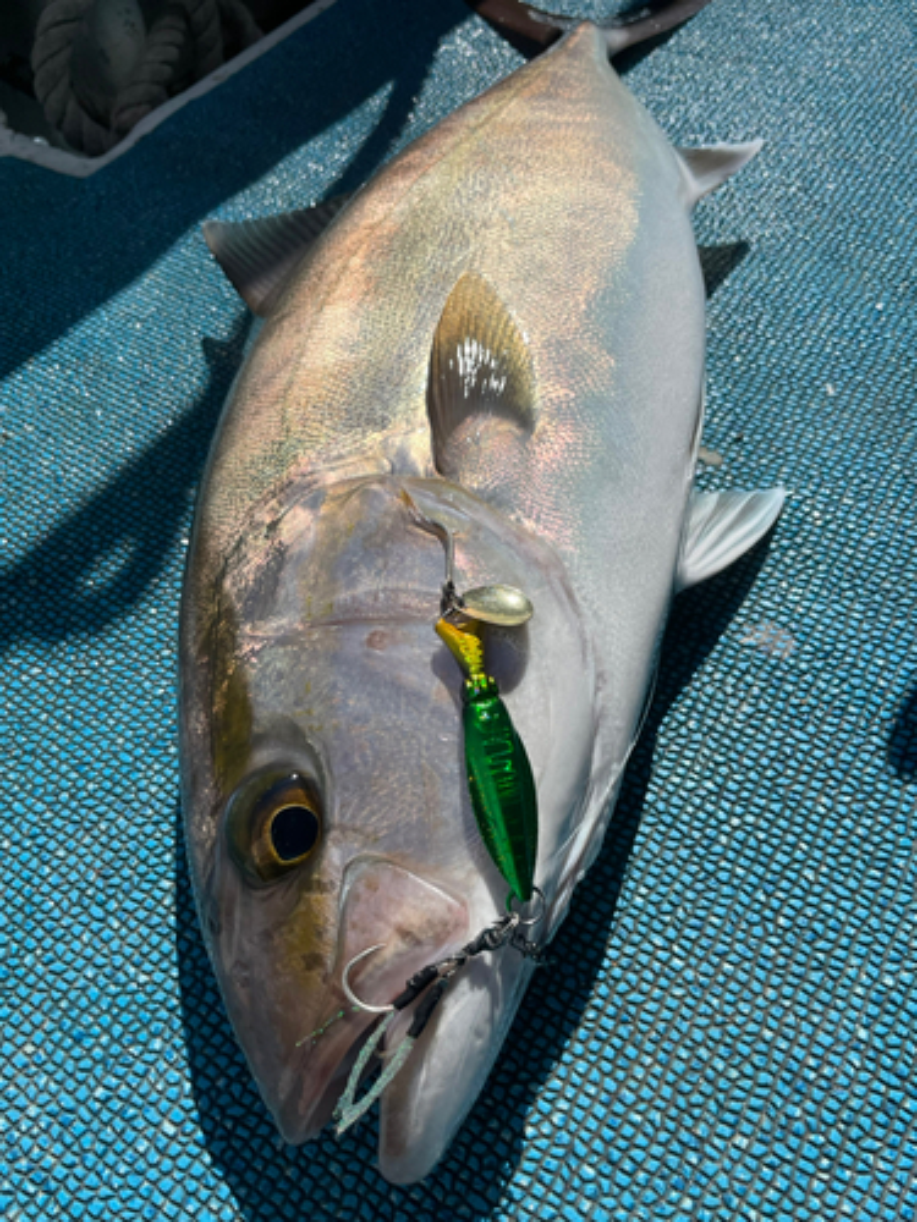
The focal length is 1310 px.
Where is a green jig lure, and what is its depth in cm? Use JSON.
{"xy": [495, 766], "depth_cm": 42.1}
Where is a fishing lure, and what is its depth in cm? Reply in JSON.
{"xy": [492, 819], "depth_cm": 41.9}
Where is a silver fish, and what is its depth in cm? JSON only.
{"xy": [338, 582], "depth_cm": 46.0}
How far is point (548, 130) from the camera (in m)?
0.646
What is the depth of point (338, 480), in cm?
49.5
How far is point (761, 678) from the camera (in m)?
0.594
